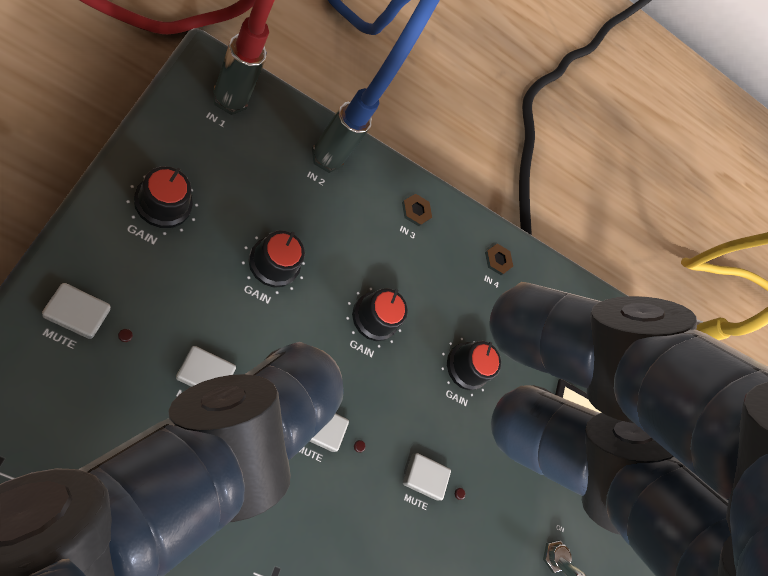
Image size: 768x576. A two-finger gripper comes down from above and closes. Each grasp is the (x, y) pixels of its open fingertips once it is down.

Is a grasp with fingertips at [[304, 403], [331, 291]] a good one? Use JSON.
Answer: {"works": false, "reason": "misses"}

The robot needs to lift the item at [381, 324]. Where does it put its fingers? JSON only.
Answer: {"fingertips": [[347, 272], [404, 360]]}

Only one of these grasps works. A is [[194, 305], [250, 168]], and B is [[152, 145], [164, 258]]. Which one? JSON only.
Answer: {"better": "B", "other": "misses"}

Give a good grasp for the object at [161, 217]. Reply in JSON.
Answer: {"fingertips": [[102, 185], [220, 219]]}

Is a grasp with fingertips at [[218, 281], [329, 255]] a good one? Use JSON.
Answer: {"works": true}

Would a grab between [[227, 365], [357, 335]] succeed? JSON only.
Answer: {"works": false, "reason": "misses"}

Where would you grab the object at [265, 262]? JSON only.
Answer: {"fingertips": [[229, 229], [317, 296]]}

